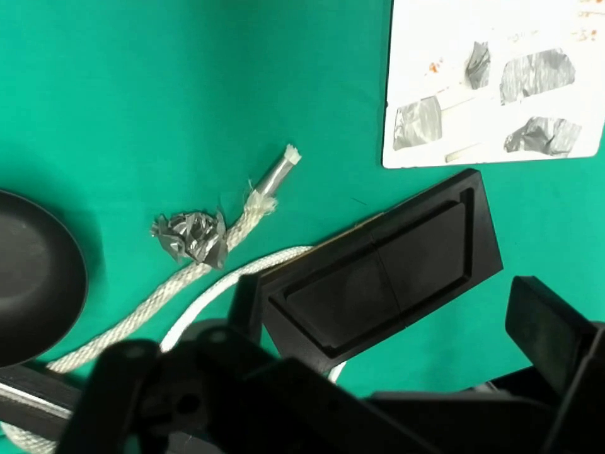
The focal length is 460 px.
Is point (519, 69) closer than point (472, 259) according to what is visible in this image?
Yes

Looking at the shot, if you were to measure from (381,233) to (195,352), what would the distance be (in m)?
0.435

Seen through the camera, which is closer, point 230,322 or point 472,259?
point 230,322

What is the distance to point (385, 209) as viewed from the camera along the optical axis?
1.778 feet

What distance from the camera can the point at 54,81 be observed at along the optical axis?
1.364 ft

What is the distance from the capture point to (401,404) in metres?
0.094

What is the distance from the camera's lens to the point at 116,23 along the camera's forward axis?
41.2cm

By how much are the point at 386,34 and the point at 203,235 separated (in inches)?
10.97

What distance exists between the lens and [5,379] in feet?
1.528

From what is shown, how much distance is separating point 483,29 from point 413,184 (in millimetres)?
179

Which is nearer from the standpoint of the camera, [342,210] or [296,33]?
[296,33]

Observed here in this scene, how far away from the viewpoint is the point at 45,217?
423 mm

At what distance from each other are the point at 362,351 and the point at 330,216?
17.3 cm

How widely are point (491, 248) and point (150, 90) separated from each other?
17.28 inches

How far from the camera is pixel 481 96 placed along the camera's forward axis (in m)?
0.522

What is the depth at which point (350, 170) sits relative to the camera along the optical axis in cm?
51.5

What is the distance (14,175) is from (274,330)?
30.4 centimetres

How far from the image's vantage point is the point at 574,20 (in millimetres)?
519

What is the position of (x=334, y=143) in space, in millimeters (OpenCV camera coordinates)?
(34, -90, 499)

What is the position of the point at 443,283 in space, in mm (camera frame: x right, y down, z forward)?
(177, 71, 581)

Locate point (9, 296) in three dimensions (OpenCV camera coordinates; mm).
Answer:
(-291, 69, 457)

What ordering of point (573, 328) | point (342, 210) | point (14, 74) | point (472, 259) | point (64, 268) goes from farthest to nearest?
point (472, 259), point (342, 210), point (64, 268), point (14, 74), point (573, 328)

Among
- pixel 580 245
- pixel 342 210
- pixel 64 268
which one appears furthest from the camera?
pixel 580 245
